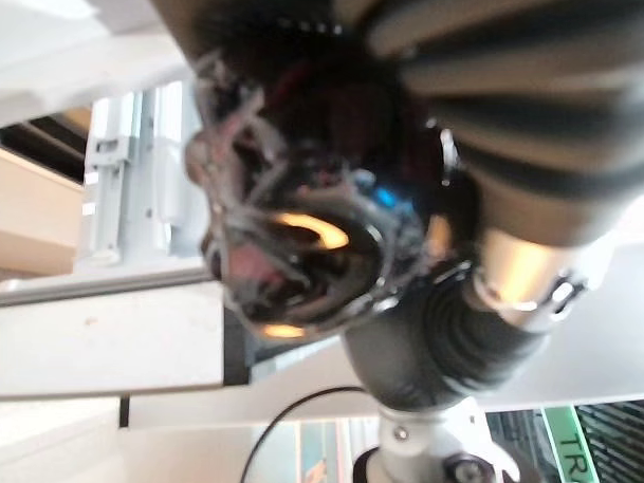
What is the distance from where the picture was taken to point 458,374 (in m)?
0.16

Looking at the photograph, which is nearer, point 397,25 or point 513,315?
point 397,25

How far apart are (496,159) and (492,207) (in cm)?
1.8

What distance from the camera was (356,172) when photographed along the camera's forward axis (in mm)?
99

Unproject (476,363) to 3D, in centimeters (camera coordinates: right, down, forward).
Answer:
(7.4, 5.8, 15.3)

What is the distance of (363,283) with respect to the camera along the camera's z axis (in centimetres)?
10.8

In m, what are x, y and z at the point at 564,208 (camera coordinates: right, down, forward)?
(0.052, -0.007, 0.069)

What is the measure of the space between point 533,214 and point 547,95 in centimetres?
2.9

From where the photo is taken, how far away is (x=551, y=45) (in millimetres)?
50

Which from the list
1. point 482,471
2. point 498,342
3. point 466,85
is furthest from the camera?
point 482,471

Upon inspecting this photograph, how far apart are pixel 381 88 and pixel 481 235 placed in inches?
1.93

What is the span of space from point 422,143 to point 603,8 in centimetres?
5.5

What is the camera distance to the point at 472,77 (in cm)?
6.0

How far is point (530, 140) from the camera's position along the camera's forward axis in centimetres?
6.1

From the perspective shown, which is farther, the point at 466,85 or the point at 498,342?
the point at 498,342

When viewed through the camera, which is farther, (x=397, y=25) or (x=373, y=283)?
(x=373, y=283)

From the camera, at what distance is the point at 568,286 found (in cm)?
9.4

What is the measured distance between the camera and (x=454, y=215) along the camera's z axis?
97mm

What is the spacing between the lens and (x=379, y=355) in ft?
0.56

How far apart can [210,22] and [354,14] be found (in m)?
0.03

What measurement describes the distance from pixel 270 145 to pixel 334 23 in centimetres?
3.5

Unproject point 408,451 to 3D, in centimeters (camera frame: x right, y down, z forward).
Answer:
(5.5, 13.4, 20.3)

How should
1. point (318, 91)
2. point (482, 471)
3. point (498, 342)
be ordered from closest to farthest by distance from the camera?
point (318, 91) < point (498, 342) < point (482, 471)
